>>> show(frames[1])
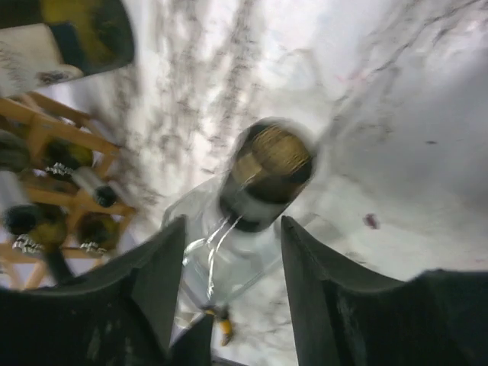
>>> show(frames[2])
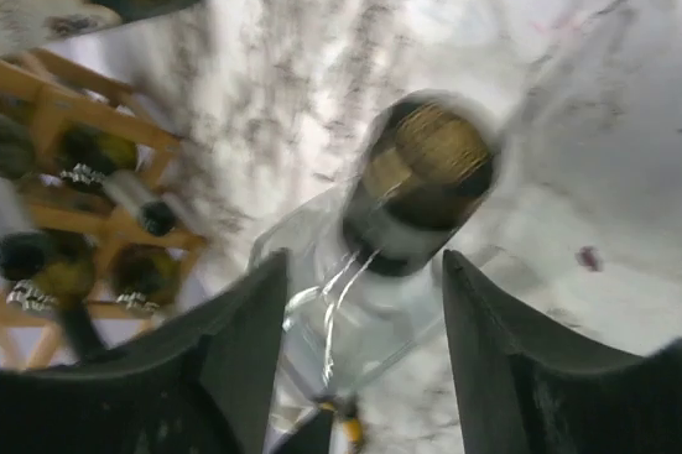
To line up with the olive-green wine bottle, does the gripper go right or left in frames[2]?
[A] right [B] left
[B]
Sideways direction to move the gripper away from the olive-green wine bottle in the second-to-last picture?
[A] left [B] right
[B]
